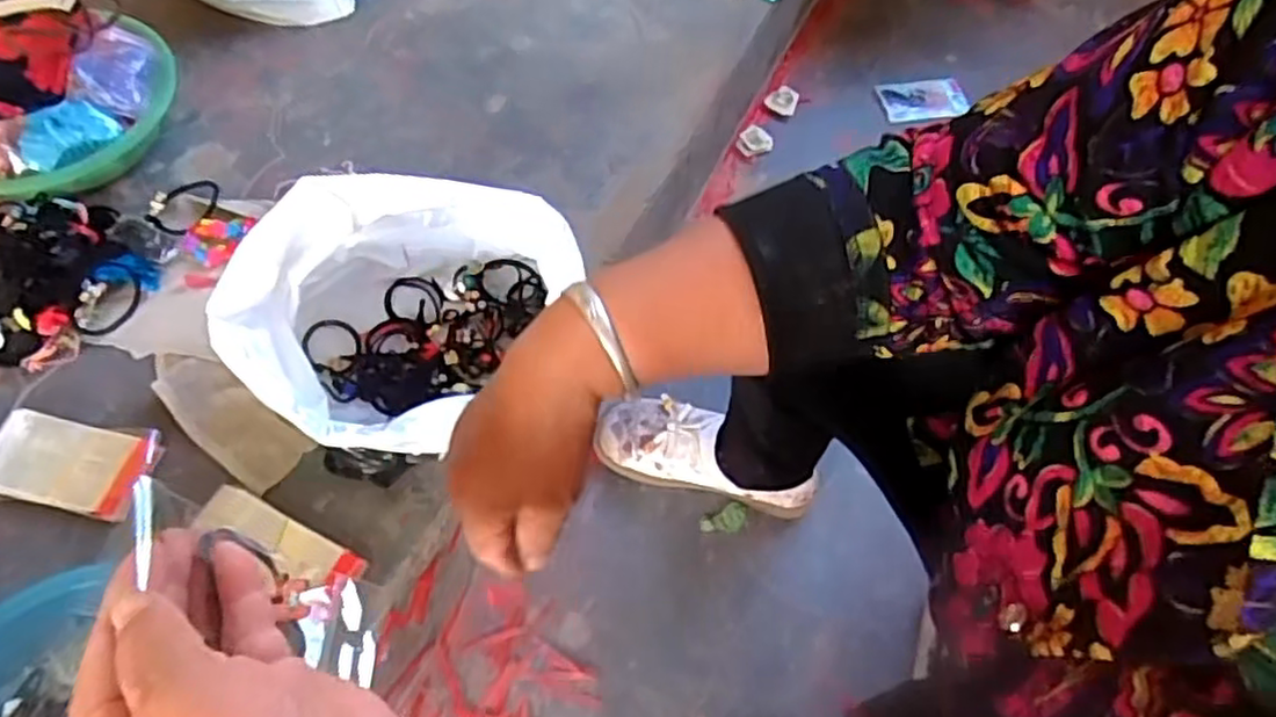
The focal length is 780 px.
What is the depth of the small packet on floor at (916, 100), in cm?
120.6
